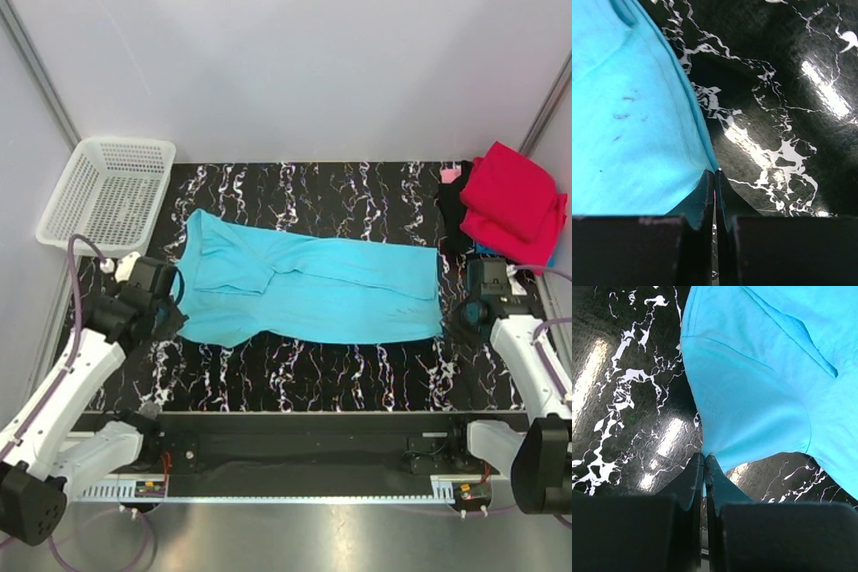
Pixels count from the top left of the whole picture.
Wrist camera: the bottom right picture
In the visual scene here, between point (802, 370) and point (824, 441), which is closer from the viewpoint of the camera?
point (802, 370)

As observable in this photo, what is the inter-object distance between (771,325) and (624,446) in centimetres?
21.7

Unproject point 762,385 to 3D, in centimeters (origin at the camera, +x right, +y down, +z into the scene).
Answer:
(5.2, -4.7, 25.7)

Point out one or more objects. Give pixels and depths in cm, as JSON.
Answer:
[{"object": "cloth", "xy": [767, 388], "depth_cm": 26.0}]

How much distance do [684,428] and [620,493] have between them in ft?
0.367

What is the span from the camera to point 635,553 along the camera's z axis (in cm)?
2.9

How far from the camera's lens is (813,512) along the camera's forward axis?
0.108ft

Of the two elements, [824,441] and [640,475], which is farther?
[824,441]

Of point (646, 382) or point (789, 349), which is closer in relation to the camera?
point (646, 382)

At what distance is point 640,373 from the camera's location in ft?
0.807

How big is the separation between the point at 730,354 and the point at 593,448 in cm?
18.4

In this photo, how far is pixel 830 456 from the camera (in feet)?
1.083

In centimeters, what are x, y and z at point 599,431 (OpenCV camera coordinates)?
(-12.8, 0.3, 25.1)

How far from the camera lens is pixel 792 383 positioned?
28.7 cm

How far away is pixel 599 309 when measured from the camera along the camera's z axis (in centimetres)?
22.0

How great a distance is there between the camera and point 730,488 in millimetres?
91

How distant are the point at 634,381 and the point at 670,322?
7.2 centimetres

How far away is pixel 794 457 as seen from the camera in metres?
0.332
